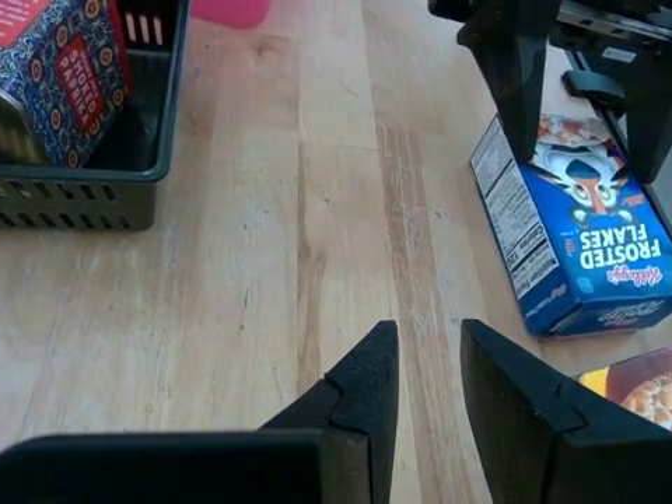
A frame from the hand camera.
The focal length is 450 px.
camera-to-point (352, 73) distance:
11.9 inches
camera-to-point (284, 23) distance:
12.6 inches
camera-to-point (472, 342) distance:
3.6 inches
camera-to-point (531, 262) distance:
8.5 inches
camera-to-point (4, 182) distance:
6.6 inches
camera-to-point (102, 65) distance:
8.4 inches
point (597, 336) depth from viewpoint:
8.8 inches
3D dist point (531, 262) to point (284, 23):
9.2 inches
